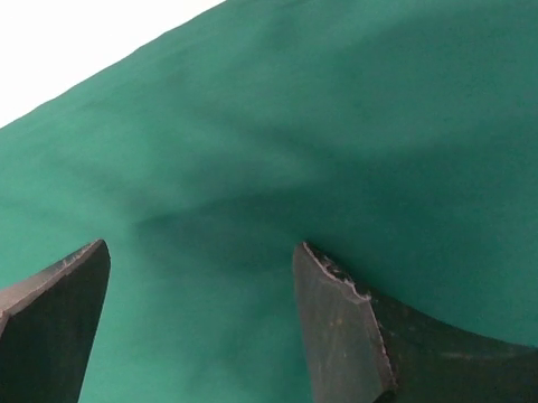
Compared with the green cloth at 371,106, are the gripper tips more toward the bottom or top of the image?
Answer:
bottom
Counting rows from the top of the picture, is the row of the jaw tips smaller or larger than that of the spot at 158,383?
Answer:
smaller
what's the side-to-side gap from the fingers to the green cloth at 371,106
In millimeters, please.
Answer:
right: 53
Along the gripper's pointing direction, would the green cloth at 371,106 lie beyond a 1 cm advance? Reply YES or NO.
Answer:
YES
